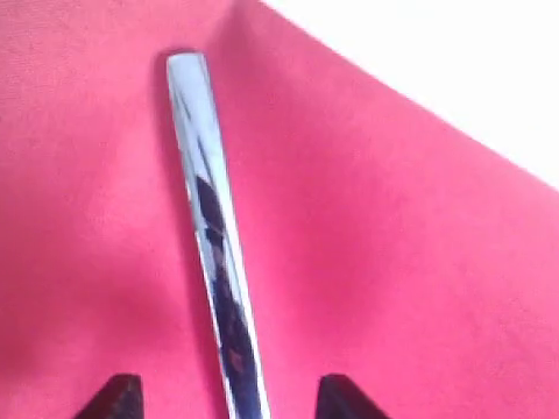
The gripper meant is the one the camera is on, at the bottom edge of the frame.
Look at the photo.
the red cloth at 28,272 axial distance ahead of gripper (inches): 1.1
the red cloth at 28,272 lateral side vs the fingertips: left
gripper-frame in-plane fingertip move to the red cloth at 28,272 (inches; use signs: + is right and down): [-1.9, -0.9]
